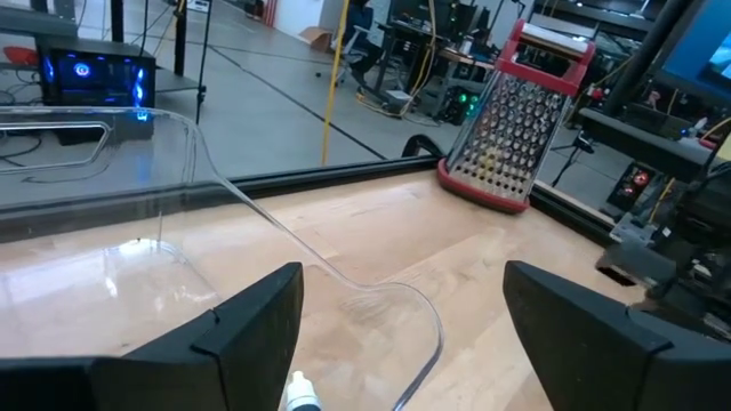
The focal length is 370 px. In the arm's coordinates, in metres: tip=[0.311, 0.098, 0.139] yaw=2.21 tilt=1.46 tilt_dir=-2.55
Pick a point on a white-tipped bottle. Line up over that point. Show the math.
White-tipped bottle: at (298, 395)
Going straight down, the gripper lands: below the image
Error right in the image ~ -0.006 m
Error up in the image ~ 0.056 m
Image right, in the arm's axes = (cos(yaw), sin(yaw)) = (cos(2.21), sin(2.21)) = (-0.597, 0.803)
Image up, in the arm's axes = (-sin(yaw), cos(yaw)) = (-0.803, -0.597)
Move = error right * image right + error up * image up = -0.006 * (-0.597, 0.803) + 0.056 * (-0.803, -0.597) = (-0.041, -0.038) m
Target = tip + move = (0.311, 0.098) + (-0.041, -0.038) = (0.270, 0.060) m
Distance to move = sqrt((-0.041)**2 + (-0.038)**2) = 0.056 m
Lined up already (within 0.02 m)? 0.056 >= 0.02, so no
